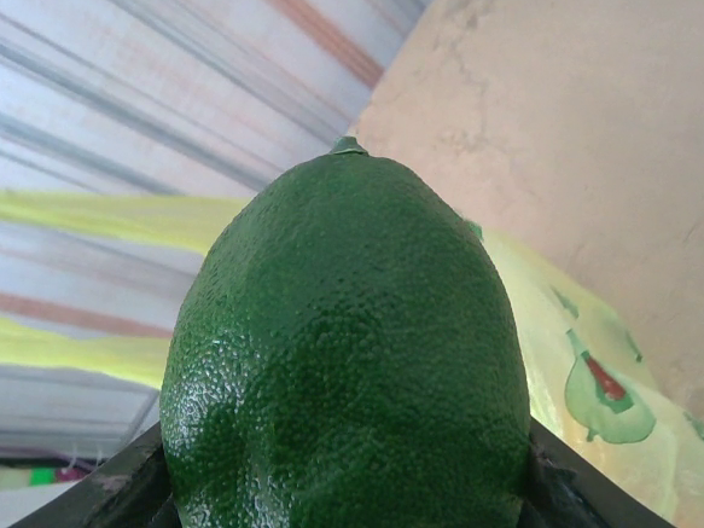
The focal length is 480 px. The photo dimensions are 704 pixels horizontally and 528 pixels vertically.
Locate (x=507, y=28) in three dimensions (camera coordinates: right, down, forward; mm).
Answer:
(171, -258, 522)

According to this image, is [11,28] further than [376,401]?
Yes

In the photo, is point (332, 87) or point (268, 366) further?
point (332, 87)

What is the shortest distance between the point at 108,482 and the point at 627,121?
1.505ft

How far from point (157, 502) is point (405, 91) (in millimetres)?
600

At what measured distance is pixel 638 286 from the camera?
1.187ft

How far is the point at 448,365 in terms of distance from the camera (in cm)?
6.4

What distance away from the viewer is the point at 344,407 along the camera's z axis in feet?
0.20

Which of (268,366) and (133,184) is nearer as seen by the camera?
(268,366)

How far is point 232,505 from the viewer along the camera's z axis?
0.203ft

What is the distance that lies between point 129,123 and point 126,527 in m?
0.61

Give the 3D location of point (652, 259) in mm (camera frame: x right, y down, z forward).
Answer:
(227, -4, 360)

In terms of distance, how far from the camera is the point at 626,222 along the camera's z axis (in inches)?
14.98

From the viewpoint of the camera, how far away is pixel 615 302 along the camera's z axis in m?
0.37

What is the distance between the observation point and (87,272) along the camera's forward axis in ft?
2.15

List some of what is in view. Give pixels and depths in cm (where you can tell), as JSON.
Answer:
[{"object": "bag", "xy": [589, 354]}, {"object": "pebbled green fruit", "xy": [348, 366], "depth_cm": 6.0}]

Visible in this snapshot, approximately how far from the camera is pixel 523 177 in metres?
0.46

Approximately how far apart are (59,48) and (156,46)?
0.331 feet
